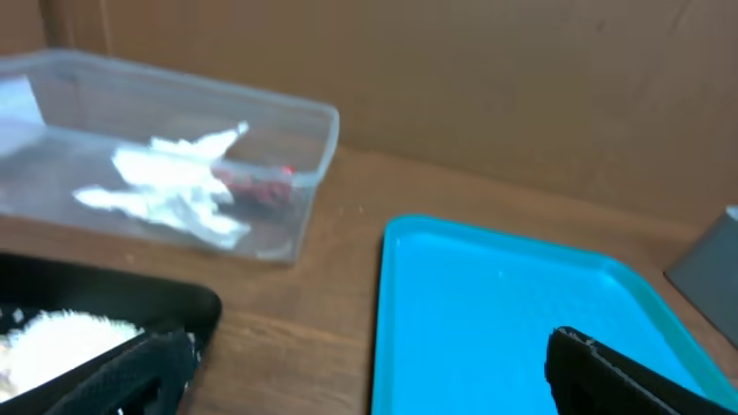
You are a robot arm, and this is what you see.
Left or right: where is the teal tray at (482, 287) relative to the jaws?
[1] right [2] left
1
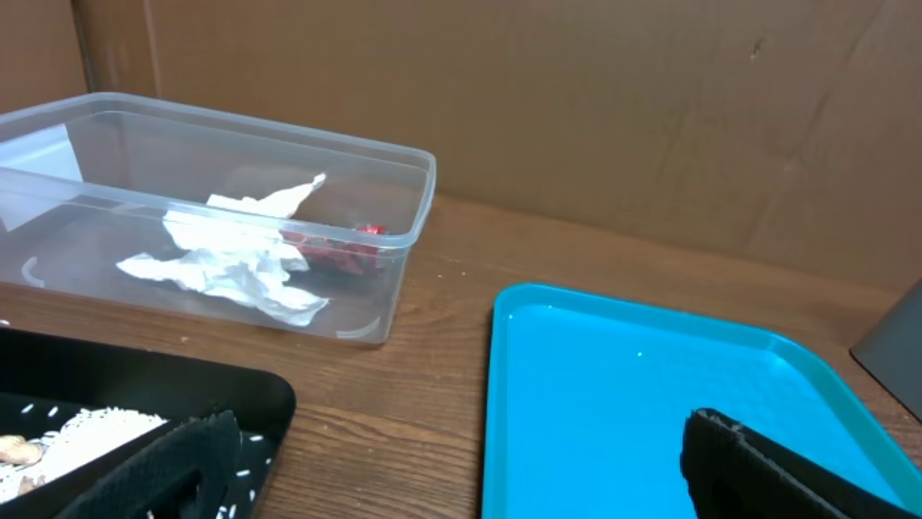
Left or right: where is the teal tray at (607, 365) relative to the jaws?
[1] right [2] left
1
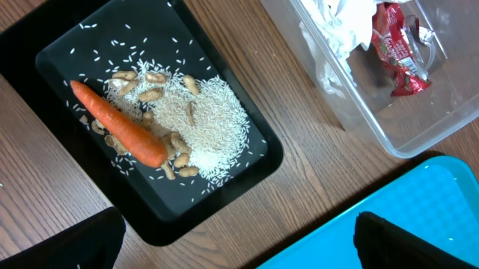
Left or right: where is the carrot at (145, 146) relative to the jaws?
[1] right [2] left
2
